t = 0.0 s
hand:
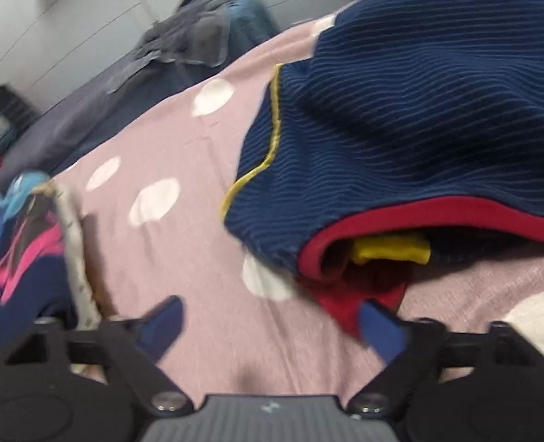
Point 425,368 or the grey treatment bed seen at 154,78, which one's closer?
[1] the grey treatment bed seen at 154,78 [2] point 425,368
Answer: 2
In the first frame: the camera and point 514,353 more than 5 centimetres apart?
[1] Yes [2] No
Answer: 1
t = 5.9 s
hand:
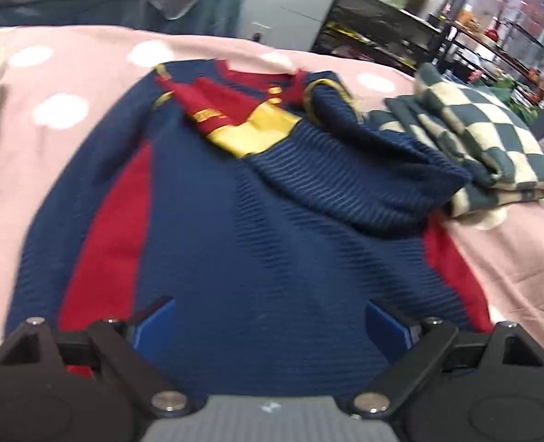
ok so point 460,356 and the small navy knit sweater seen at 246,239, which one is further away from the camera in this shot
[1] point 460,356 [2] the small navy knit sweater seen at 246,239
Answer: 2
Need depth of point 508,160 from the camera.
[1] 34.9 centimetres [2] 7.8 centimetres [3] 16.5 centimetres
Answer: 1
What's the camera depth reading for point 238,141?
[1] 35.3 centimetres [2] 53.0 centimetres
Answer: 1
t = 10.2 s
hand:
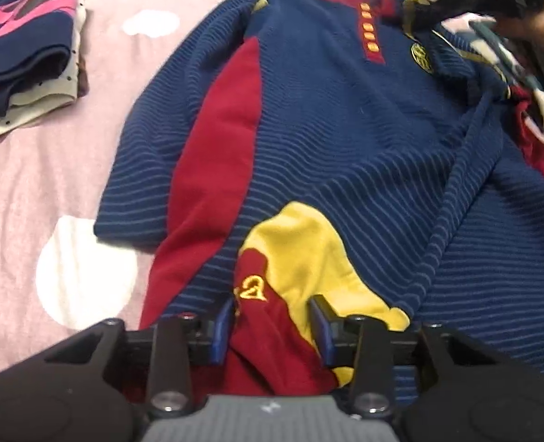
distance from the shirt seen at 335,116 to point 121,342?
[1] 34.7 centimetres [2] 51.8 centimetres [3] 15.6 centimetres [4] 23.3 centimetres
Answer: 4
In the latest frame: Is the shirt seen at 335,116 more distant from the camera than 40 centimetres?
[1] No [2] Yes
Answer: 1
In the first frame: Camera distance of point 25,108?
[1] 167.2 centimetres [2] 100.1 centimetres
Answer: 1
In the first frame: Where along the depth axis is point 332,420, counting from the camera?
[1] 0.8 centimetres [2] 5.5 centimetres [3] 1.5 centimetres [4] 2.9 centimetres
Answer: 2
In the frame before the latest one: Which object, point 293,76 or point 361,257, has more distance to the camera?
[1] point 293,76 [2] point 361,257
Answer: 1
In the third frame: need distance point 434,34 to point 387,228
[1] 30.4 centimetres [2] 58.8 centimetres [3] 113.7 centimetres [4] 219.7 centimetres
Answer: 1
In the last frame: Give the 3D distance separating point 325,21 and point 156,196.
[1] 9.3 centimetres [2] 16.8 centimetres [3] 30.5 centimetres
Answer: 3
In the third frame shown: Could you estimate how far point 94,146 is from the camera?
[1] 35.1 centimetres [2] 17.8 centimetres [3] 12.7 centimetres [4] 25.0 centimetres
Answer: 4
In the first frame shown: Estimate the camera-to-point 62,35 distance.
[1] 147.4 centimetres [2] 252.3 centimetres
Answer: 1
